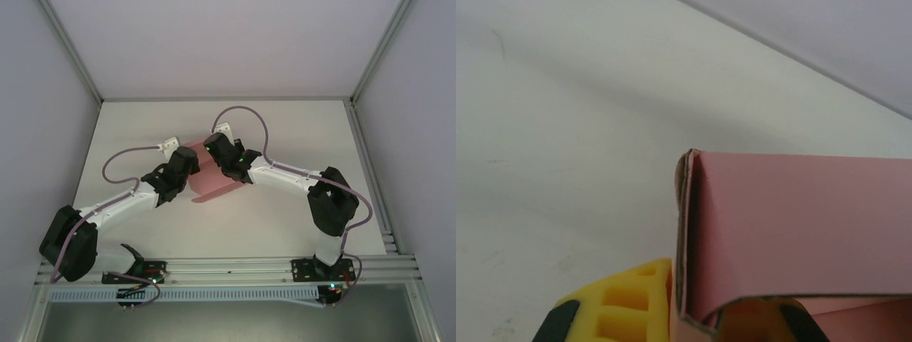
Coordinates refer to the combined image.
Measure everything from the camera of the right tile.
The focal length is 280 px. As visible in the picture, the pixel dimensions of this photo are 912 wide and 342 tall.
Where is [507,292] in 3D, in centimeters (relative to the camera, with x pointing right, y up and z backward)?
(-11.8, -8.3, -18.8)

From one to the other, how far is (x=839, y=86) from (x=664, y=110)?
1.028 feet

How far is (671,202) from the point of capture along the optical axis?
259 mm

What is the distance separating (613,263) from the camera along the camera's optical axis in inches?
8.62

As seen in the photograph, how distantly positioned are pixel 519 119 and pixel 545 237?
10.8 centimetres

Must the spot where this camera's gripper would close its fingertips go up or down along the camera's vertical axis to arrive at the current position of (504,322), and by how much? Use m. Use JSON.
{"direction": "down", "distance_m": 0.064}

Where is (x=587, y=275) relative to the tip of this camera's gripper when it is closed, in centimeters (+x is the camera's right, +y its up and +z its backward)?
(-7.3, -4.4, -11.6)

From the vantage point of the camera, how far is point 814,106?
0.40 meters

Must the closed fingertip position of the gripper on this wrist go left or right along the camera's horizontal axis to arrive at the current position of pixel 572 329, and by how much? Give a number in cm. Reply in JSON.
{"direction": "left", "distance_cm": 2.4}

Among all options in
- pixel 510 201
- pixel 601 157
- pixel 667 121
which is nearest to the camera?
pixel 510 201

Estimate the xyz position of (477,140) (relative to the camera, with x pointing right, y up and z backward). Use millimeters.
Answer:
(-166, 25, -224)

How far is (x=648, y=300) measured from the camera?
2.72 inches

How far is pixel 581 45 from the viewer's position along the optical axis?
30.4 cm

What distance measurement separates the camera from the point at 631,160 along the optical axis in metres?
0.26

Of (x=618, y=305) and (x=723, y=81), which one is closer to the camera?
(x=618, y=305)

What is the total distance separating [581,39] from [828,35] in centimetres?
37.4

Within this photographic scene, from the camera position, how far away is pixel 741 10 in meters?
0.44

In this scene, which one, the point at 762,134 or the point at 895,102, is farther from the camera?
the point at 895,102

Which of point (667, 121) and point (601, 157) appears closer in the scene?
point (601, 157)

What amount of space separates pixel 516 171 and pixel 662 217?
0.414 feet

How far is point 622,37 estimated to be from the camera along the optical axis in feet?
1.09

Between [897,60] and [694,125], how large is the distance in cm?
38.2

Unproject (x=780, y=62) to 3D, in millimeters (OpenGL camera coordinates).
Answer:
(149, 164, -418)

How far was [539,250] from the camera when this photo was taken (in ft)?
0.67

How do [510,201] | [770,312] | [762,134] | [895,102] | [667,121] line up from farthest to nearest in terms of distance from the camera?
[895,102], [762,134], [667,121], [510,201], [770,312]

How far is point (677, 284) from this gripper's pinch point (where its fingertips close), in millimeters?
21

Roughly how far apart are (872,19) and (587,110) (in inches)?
16.81
